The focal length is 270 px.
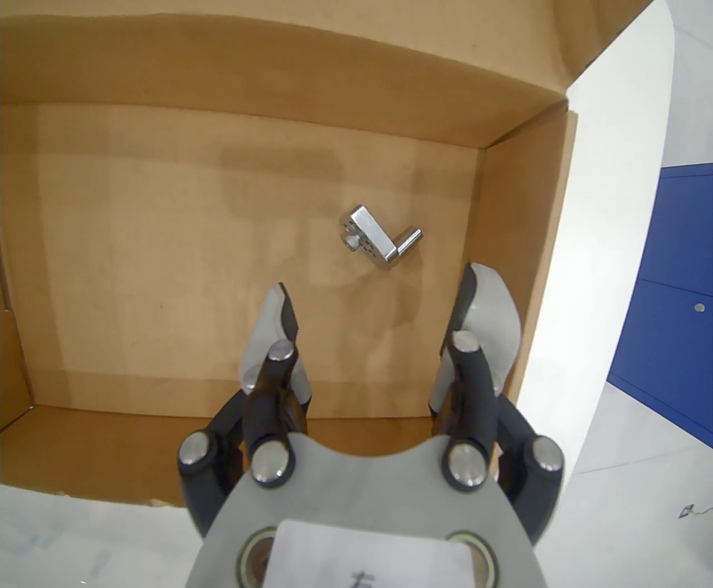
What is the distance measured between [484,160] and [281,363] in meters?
0.175

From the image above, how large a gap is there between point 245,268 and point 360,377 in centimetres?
11.1

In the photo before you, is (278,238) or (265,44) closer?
(265,44)

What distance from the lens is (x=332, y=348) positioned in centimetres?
18.8

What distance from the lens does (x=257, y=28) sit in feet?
0.300

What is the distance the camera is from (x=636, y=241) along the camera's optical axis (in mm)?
213

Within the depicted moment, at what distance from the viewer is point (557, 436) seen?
246 mm

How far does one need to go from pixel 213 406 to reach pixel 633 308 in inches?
38.37

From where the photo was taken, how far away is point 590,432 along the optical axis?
1122 millimetres

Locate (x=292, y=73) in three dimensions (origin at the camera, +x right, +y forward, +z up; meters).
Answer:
(-0.034, 0.115, 0.093)

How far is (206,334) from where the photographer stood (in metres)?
0.172

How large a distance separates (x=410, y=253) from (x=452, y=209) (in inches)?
1.57

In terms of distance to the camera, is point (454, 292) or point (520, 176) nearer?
point (520, 176)

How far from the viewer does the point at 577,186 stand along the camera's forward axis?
0.195 m

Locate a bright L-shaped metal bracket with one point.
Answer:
(380, 239)

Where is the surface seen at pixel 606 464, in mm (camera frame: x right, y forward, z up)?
(1118, 1185, -866)

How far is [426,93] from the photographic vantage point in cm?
12.3

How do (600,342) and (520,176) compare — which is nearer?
(520,176)
